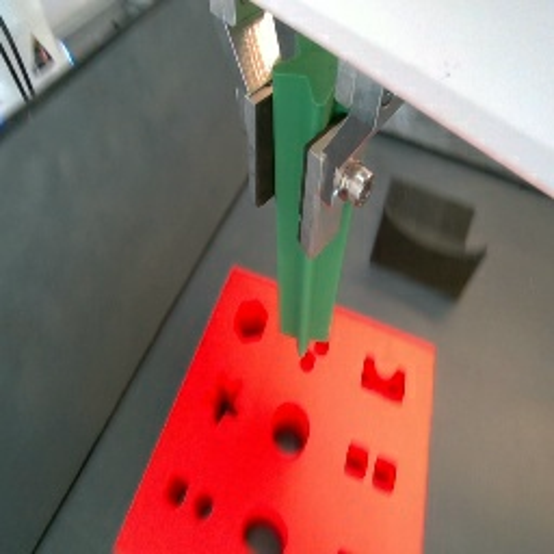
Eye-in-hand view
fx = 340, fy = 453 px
the surface at (288, 210) depth (from camera) ... 15.5 centimeters
the surface at (295, 468) to the surface at (96, 234) straight line ... 27.2 centimeters
camera distance difference the surface at (96, 234) vs the surface at (172, 500) ... 7.1 centimeters
real distance the surface at (48, 401) to the surface at (83, 187) ... 16.6 centimeters
measured depth of the surface at (520, 258) ... 47.4 centimeters
distance from camera to the surface at (295, 468) ... 29.4 centimeters
depth to the surface at (83, 187) ... 35.8 centimeters
depth to the surface at (48, 401) ... 31.7 centimeters
